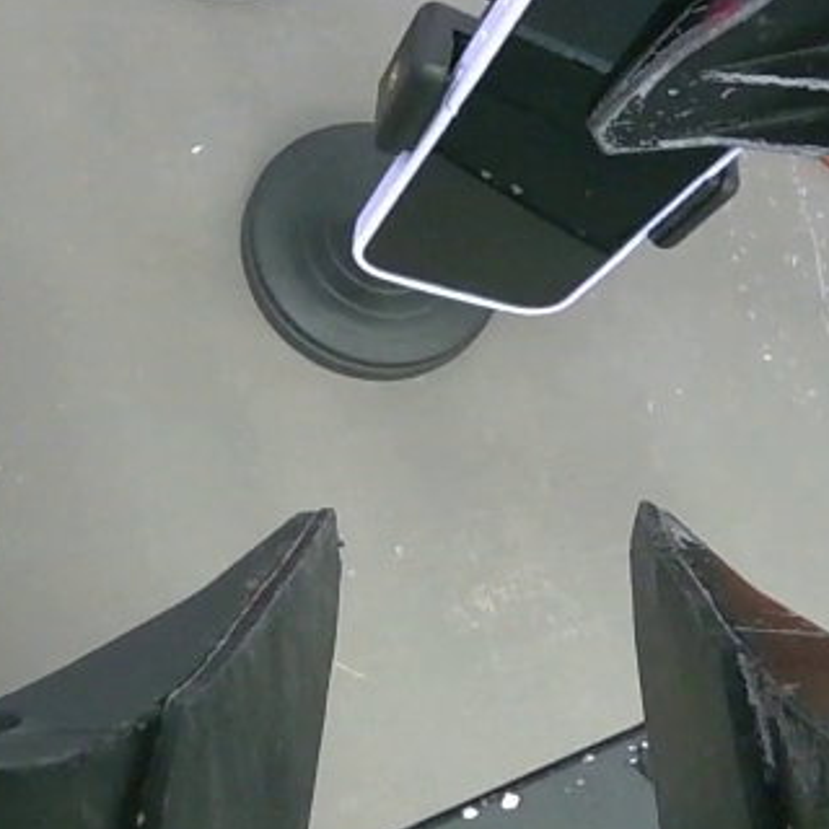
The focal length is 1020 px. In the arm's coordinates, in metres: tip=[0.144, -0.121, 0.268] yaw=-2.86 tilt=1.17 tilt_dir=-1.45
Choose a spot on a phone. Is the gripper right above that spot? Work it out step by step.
Phone: at (503, 211)
Spot straight below the gripper: (251, 627)
Error right in the picture ≈ 0.045 m
Error up in the picture ≈ 0.109 m
Picture right, in the arm's axes = (cos(yaw), sin(yaw)) = (cos(-2.86), sin(-2.86)) = (-0.961, -0.278)
Picture up, in the arm's axes = (-sin(yaw), cos(yaw)) = (0.278, -0.961)
Move = error right · picture right + error up · picture up = 0.045 · (-0.961, -0.278) + 0.109 · (0.278, -0.961) = (-0.013, -0.117) m
Goal = tip + move = (0.144, -0.121) + (-0.013, -0.117) = (0.131, -0.238) m
Length of the move = √((-0.013)² + (-0.117)²) = 0.118 m
Lined up (within 0.02 m)? 0.118 ≥ 0.02, so no
